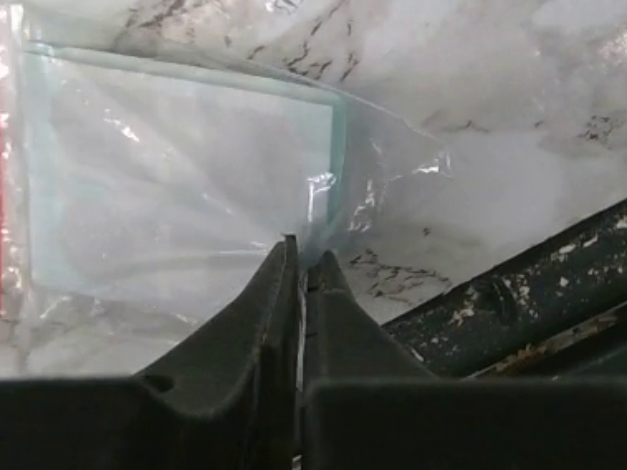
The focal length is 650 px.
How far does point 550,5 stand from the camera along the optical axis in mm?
143

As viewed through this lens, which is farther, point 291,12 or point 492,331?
point 492,331

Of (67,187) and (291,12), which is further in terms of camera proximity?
(67,187)

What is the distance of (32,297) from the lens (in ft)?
0.644

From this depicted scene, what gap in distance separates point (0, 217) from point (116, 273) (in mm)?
37

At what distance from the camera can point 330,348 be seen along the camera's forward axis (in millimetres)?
90

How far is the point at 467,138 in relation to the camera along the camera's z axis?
0.158 metres

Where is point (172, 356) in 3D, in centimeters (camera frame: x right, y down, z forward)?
(-1.9, 1.6, 8.8)

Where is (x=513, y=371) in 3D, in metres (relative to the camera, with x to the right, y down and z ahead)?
(0.057, 0.039, 0.186)

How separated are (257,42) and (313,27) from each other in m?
0.015

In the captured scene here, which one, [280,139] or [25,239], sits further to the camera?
[25,239]

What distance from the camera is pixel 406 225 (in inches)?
6.65

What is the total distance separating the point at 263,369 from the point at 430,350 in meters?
0.106

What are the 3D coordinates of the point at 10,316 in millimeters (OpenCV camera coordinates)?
(-91, 24, 200)

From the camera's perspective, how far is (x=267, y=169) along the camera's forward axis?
0.541ft

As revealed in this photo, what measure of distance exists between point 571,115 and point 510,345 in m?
0.066

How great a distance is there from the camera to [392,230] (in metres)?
0.170

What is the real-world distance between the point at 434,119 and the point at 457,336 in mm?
62

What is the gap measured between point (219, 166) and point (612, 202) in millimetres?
99

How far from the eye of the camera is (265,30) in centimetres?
15.6

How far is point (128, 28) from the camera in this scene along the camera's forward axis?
16.1 centimetres
